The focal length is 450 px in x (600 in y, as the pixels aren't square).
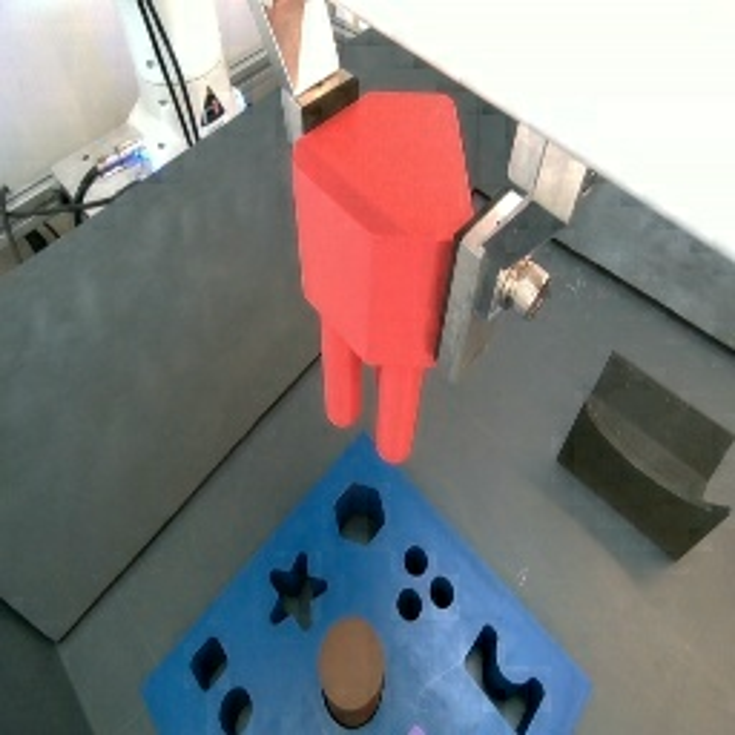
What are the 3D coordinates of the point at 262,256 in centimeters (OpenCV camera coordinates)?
(-10.1, -9.0, 47.5)

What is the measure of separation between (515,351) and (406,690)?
0.313m

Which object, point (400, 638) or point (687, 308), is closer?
point (400, 638)

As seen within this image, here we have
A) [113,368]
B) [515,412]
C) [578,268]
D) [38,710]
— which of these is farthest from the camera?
[578,268]

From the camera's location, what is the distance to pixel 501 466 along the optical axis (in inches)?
17.72

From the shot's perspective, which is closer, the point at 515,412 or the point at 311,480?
the point at 311,480

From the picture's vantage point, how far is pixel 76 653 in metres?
0.375

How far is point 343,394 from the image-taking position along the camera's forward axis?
0.646 ft

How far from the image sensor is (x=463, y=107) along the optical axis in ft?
2.069

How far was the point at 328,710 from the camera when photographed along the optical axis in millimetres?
308

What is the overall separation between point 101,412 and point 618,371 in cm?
50.3

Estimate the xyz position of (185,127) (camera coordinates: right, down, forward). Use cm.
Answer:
(-20.8, -21.9, 53.5)

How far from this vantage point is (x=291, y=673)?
32.0 centimetres

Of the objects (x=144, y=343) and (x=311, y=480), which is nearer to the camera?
(x=144, y=343)

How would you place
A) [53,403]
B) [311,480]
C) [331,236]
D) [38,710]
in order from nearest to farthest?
[331,236] < [38,710] < [53,403] < [311,480]

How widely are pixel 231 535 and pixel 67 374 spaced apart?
0.176 metres

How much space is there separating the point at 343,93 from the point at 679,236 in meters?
0.547

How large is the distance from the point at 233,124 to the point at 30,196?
0.438 meters

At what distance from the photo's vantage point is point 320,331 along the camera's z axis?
0.514 metres

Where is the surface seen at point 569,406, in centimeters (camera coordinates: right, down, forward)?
(22.7, 2.9, 48.2)

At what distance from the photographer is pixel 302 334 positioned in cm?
50.2

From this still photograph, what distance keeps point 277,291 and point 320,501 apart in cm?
18.7

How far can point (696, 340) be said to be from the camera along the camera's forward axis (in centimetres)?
52.1
